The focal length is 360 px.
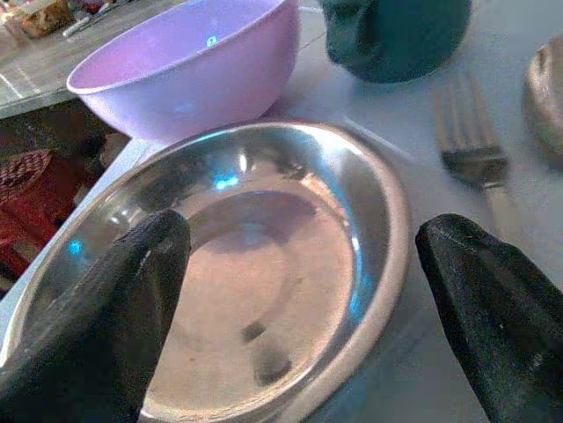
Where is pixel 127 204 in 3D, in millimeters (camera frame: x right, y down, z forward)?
(-76, -1, 177)

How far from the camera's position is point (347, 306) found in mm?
125

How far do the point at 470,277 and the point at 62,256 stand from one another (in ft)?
0.53

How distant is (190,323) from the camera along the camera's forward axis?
142 millimetres

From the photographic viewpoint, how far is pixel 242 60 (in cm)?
17.0

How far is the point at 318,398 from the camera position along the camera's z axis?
0.08 metres

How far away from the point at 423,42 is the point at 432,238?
0.13 meters

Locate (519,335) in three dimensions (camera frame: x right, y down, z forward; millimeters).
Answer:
(41, 22, 61)

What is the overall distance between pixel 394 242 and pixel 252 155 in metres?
0.09

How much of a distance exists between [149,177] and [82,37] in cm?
75.8

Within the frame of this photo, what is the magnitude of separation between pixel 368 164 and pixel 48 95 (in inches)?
20.96

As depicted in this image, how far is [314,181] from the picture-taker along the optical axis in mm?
161

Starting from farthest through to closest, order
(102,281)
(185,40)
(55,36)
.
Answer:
(55,36)
(185,40)
(102,281)

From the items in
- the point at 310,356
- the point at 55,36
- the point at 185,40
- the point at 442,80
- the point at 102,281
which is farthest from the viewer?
the point at 55,36

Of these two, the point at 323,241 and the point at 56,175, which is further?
the point at 56,175

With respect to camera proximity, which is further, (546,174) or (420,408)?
(546,174)

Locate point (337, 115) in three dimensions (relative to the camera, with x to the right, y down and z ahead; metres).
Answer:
(0.032, -0.051, 0.204)

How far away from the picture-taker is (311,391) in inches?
3.20

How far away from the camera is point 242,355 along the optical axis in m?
0.13

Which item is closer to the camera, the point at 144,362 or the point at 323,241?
the point at 144,362

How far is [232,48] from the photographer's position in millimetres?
164

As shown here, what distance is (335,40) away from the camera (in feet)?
0.57

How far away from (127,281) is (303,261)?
0.09 metres
